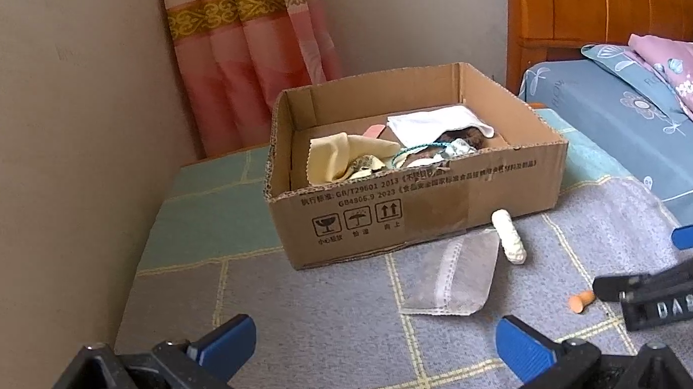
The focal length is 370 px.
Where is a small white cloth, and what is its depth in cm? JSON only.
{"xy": [417, 128], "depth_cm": 42.0}
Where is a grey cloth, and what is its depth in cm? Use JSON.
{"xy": [337, 351], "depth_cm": 24.7}
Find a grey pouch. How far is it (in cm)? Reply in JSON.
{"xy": [459, 265], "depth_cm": 25.6}
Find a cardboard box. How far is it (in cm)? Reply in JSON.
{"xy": [392, 209], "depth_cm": 28.3}
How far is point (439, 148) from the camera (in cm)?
37.2
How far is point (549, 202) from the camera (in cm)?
31.8
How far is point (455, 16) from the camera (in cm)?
103.3
